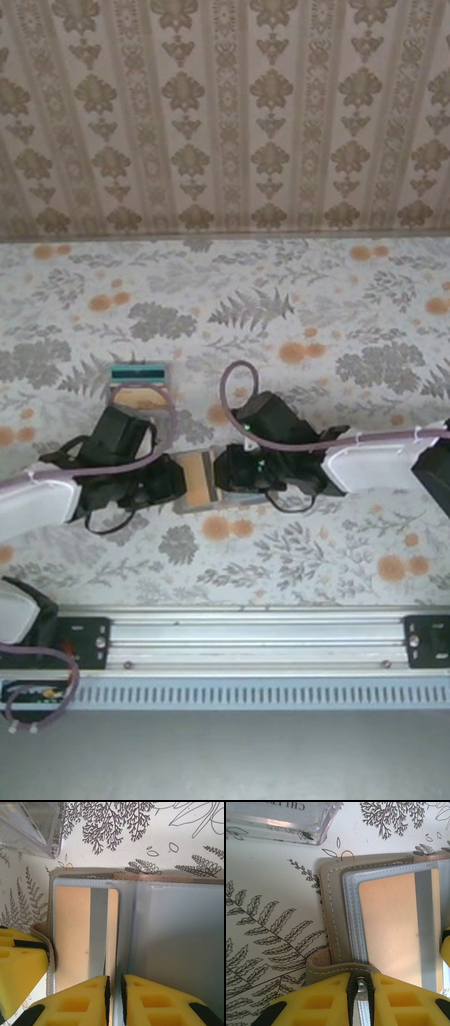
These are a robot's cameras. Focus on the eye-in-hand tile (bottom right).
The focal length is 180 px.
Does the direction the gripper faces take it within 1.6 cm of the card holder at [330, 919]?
no
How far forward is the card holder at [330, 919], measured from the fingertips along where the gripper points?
approx. 0.8 cm
